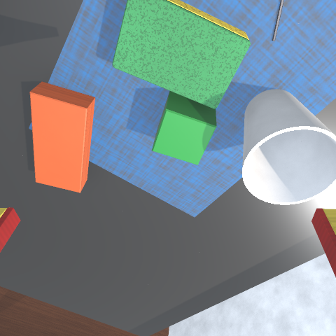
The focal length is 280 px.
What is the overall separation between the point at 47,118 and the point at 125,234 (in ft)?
0.827

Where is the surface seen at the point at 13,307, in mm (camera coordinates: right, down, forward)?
(-1223, 1114, 2303)

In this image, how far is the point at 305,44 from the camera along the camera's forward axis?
0.885ft

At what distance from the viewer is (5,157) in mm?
410

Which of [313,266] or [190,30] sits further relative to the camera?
[313,266]

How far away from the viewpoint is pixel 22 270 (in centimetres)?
61.2

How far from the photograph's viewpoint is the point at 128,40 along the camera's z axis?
0.841ft

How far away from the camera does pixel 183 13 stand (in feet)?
0.776

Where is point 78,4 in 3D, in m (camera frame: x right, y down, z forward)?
(-0.086, -0.158, 0.274)

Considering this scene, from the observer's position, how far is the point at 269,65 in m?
0.287

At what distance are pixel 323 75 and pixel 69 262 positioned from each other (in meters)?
0.548

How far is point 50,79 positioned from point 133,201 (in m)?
0.208

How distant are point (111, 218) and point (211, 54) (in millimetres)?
320

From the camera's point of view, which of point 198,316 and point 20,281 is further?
point 198,316

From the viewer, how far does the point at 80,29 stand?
0.289 m

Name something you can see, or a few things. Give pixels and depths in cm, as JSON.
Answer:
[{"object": "hex key", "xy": [278, 20], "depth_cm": 25.8}, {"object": "sponge", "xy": [179, 49], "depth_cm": 25.5}, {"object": "cup", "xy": [289, 153], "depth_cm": 30.5}, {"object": "block", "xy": [184, 129], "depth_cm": 28.5}]

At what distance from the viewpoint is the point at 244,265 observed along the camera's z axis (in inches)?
20.64

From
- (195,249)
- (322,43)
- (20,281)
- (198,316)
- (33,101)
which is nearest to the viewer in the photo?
(322,43)
